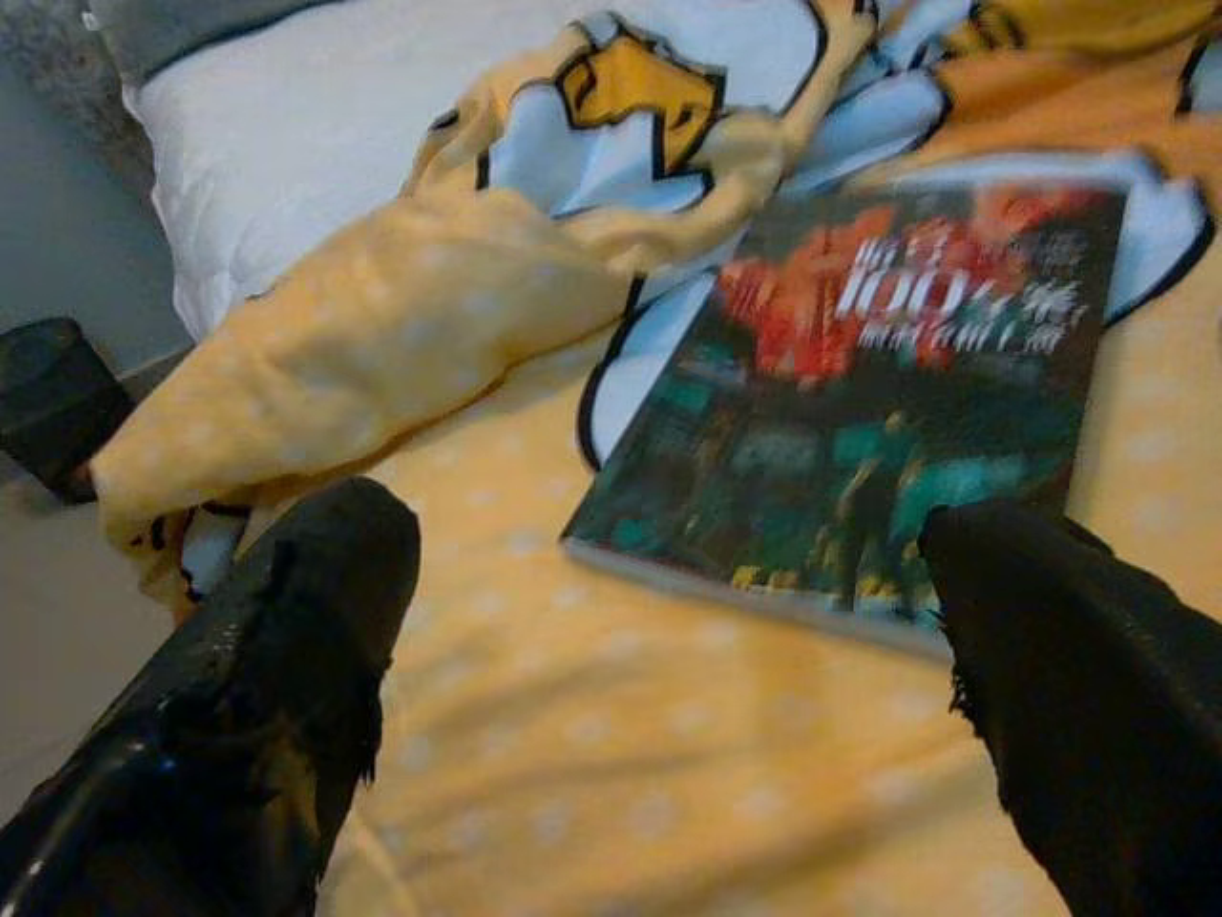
[request] What distance separates the book from the camera, in millimeters?
[reply] 258 millimeters
[request] Any idea how wide the book is, in millimeters?
[reply] 139 millimeters
